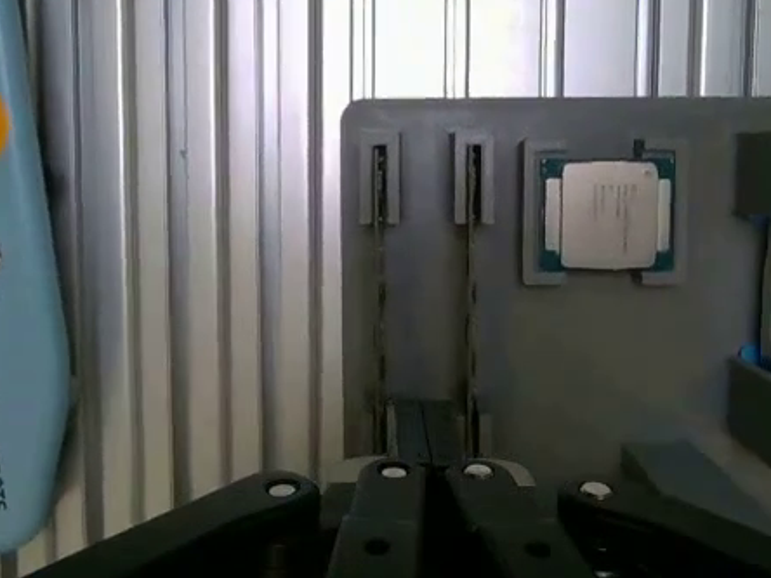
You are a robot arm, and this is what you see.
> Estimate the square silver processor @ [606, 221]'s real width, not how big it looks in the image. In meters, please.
0.049 m or so.
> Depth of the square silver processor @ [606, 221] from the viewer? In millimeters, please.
268 mm from the camera.
